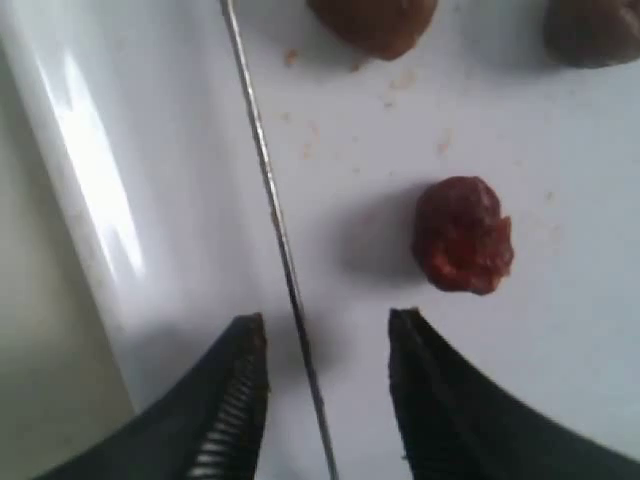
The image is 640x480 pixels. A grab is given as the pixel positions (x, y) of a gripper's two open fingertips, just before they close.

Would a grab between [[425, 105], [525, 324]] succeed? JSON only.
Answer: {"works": true}

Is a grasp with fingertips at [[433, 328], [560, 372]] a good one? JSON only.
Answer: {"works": false, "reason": "misses"}

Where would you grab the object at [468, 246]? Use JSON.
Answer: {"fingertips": [[372, 209], [540, 244]]}

